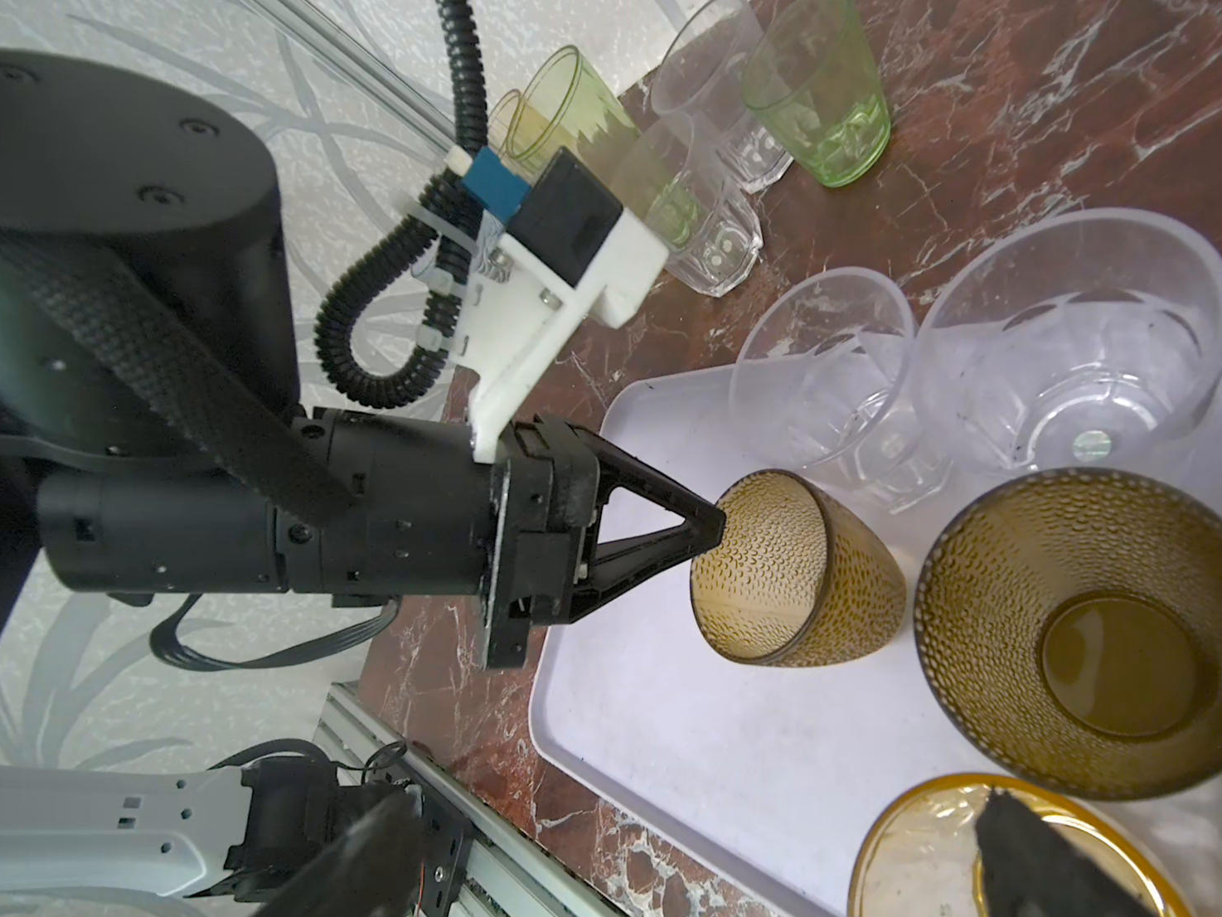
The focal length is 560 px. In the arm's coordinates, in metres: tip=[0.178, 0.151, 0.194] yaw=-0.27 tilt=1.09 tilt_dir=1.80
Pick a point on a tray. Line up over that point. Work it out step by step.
Tray: pixel (739, 758)
Spot straight below the gripper: (910, 800)
Error right in the picture: about -0.128 m
Error up in the picture: about 0.014 m
Picture right, in the arm's axes = (cos(yaw), sin(yaw)) = (cos(-0.27), sin(-0.27)) = (0.964, -0.267)
Picture up, in the arm's axes = (-sin(yaw), cos(yaw)) = (0.267, 0.964)
Move = error right * picture right + error up * picture up = -0.128 * (0.964, -0.267) + 0.014 * (0.267, 0.964) = (-0.120, 0.048) m
Target = tip + move = (0.178, 0.151) + (-0.120, 0.048) = (0.058, 0.199) m
Distance to move = sqrt((-0.120)^2 + 0.048^2) = 0.129 m
Lined up before the move (within 0.02 m)? 0.129 >= 0.02, so no
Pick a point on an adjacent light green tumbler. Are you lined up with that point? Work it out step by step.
Adjacent light green tumbler: pixel (839, 101)
Spot straight below the gripper: (910, 800)
Error right in the picture: about 0.000 m
Error up in the picture: about 0.342 m
Picture right, in the arm's axes = (cos(yaw), sin(yaw)) = (cos(-0.27), sin(-0.27)) = (0.964, -0.267)
Picture up, in the arm's axes = (-sin(yaw), cos(yaw)) = (0.267, 0.964)
Move = error right * picture right + error up * picture up = 0.000 * (0.964, -0.267) + 0.342 * (0.267, 0.964) = (0.091, 0.330) m
Target = tip + move = (0.178, 0.151) + (0.091, 0.330) = (0.269, 0.481) m
Distance to move = sqrt(0.091^2 + 0.330^2) = 0.342 m
Lined up (within 0.02 m)? 0.342 >= 0.02, so no
